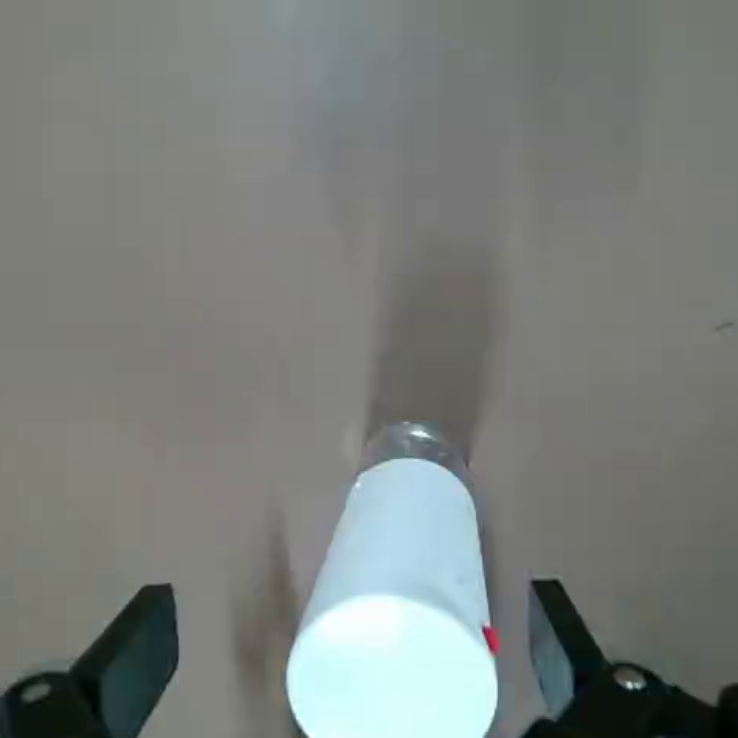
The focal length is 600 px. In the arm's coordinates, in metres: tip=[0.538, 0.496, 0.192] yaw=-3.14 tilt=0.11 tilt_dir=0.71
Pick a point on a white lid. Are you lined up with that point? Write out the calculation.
White lid: at (383, 670)
Spot straight below the gripper: (405, 412)
Gap right in the image ≈ 0.007 m, after correcting for the viewing angle (in raw pixels, the point is left of the landing spot)
Gap up in the image ≈ -0.025 m
Image right, in the arm's axes = (cos(yaw), sin(yaw)) = (cos(-3.14), sin(-3.14)) = (-1.000, -0.002)
Image up, in the arm's axes = (-sin(yaw), cos(yaw)) = (0.002, -1.000)
Move = gap right × image right + gap up × image up = 0.007 × (-1.000, -0.002) + (-0.025) × (0.002, -1.000) = (-0.007, 0.025) m
Target = tip + move = (0.538, 0.496) + (-0.007, 0.025) = (0.531, 0.521) m
Distance to move = √((-0.007)² + 0.025²) = 0.026 m
Lined up (within 0.02 m)? 0.026 ≥ 0.02, so no
